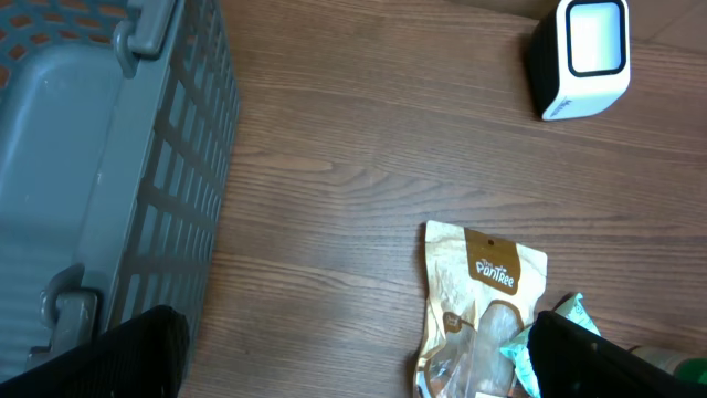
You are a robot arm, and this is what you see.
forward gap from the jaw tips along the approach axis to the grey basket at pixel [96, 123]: 0.324 m
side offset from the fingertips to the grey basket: left 0.290 m
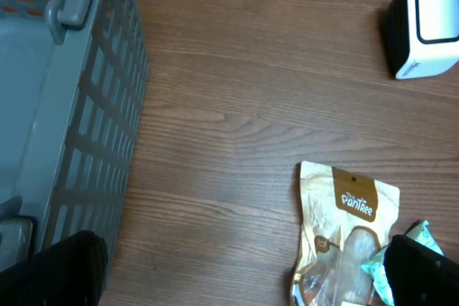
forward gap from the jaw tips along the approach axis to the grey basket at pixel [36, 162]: 0.047 m
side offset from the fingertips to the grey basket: left 0.096 m
